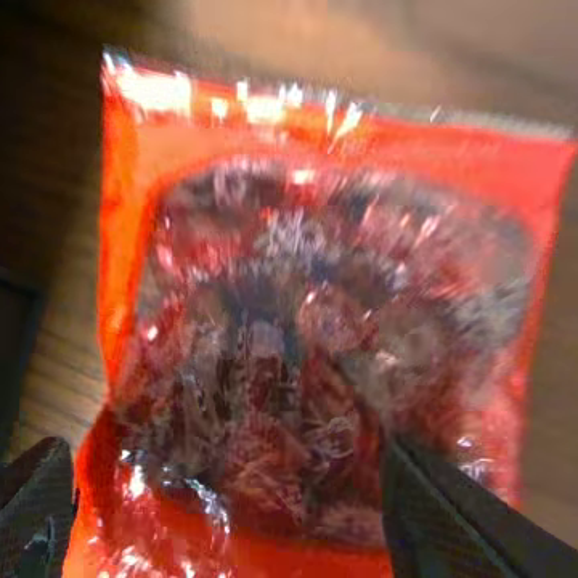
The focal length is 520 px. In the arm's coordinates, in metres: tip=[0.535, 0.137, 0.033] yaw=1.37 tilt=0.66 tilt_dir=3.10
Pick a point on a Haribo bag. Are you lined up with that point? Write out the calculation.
Haribo bag: pixel (329, 223)
Going straight down, the gripper lands at: (223, 473)
Offset right in the picture: about 0.023 m
Offset up in the picture: about 0.049 m
Picture right, in the arm's axes = (cos(yaw), sin(yaw)) = (cos(1.37), sin(1.37)) = (0.199, 0.980)
Picture up, in the arm's axes = (-sin(yaw), cos(yaw)) = (-0.980, 0.199)
Move = offset right * picture right + offset up * picture up = 0.023 * (0.199, 0.980) + 0.049 * (-0.980, 0.199) = (-0.043, 0.032) m
New position = tip + move = (0.535, 0.137) + (-0.043, 0.032) = (0.492, 0.169) m
Length of the move = sqrt((-0.043)^2 + 0.032^2) = 0.054 m
Lined up (within 0.02 m)? 0.054 >= 0.02, so no
